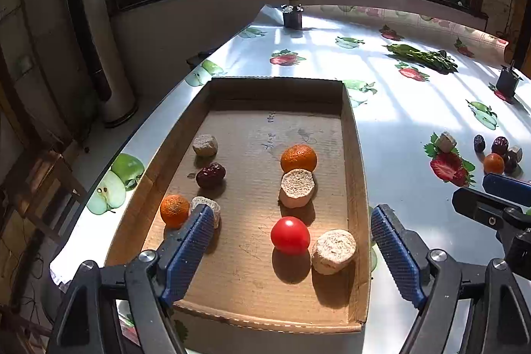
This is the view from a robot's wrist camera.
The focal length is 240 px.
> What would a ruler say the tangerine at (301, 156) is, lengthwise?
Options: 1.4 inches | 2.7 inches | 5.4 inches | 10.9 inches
1.4 inches
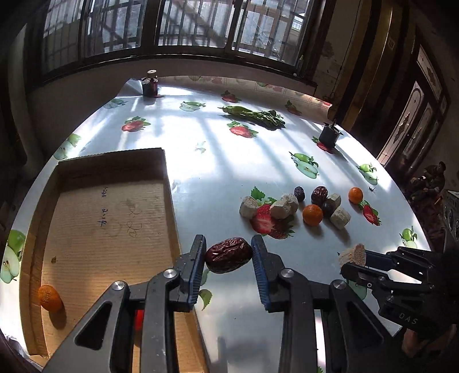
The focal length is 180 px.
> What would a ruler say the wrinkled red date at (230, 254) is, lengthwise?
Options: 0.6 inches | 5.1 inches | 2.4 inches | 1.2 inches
1.2 inches
